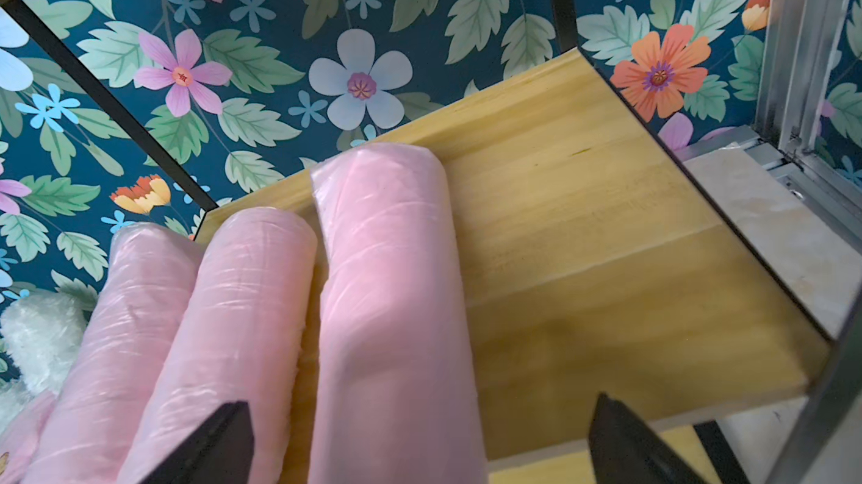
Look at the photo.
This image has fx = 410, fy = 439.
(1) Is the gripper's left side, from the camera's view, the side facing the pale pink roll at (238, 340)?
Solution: yes
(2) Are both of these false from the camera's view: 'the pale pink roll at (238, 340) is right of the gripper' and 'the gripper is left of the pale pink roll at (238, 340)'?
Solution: yes
